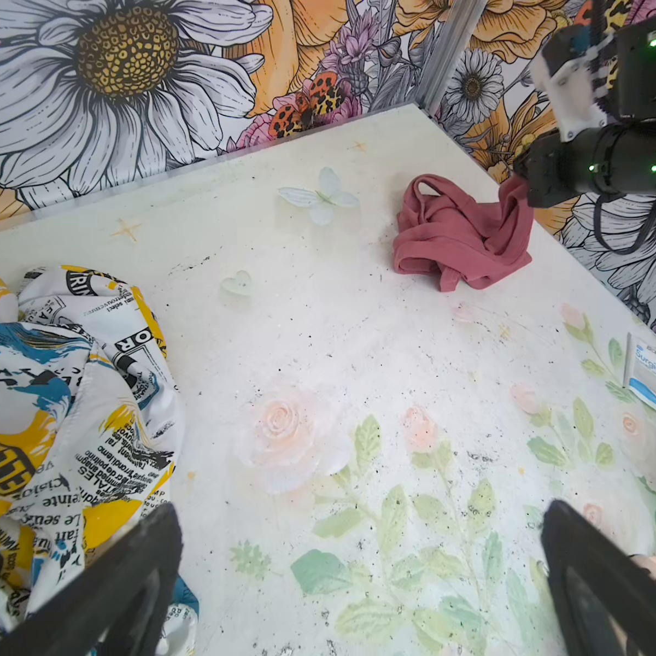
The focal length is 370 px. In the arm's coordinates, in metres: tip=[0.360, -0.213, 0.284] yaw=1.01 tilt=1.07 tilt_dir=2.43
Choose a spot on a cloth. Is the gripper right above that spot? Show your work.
Cloth: at (462, 238)
Where the gripper would land: (276, 562)
Gap right in the image ≈ 0.196 m
Gap up in the image ≈ 0.340 m
Image right, in the arm's axes = (cos(yaw), sin(yaw)) = (cos(1.01), sin(1.01)) = (0.532, 0.847)
Image up, in the arm's axes = (-sin(yaw), cos(yaw)) = (-0.847, 0.532)
Move = gap right × image right + gap up × image up = 0.196 × (0.532, 0.847) + 0.340 × (-0.847, 0.532) = (-0.184, 0.347) m
New position = tip + move = (0.360, -0.213) + (-0.184, 0.347) = (0.176, 0.134) m
Distance to move = √((-0.184)² + 0.347²) = 0.393 m
Lined up (within 0.02 m)? 0.393 ≥ 0.02, so no
